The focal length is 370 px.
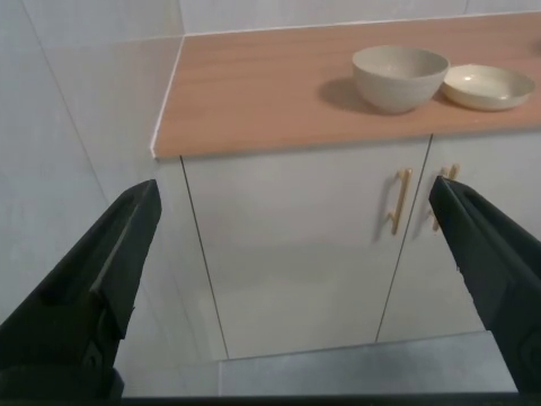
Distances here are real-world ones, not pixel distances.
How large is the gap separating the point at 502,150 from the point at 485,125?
8.6 cm

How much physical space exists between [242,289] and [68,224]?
1.810 feet

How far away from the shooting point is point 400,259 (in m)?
0.74

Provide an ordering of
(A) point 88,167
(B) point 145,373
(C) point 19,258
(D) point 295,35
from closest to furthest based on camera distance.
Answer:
(C) point 19,258, (A) point 88,167, (B) point 145,373, (D) point 295,35

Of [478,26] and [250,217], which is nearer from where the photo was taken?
[250,217]

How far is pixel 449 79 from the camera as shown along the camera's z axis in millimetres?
625

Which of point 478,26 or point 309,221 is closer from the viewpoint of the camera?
point 309,221

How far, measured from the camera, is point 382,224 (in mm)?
662

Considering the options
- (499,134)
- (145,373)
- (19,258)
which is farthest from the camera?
(499,134)

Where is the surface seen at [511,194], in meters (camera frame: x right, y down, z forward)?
(0.434, -0.015, 0.655)

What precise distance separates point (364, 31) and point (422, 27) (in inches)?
5.87

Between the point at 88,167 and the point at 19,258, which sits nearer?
the point at 19,258

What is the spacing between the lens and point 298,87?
0.63 m

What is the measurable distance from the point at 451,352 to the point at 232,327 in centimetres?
64.3

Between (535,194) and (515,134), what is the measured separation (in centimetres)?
16.7

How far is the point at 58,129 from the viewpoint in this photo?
250mm

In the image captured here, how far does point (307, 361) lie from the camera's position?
41.04 inches

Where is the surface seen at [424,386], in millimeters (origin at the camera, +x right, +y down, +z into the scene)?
(419, 499, 982)

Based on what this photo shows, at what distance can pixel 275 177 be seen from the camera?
0.55 m

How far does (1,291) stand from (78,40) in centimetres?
20.5

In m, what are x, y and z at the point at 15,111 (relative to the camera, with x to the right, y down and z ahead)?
(-0.144, -0.052, 0.205)

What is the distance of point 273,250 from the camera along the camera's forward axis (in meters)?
0.68

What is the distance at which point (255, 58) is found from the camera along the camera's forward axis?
0.77 meters
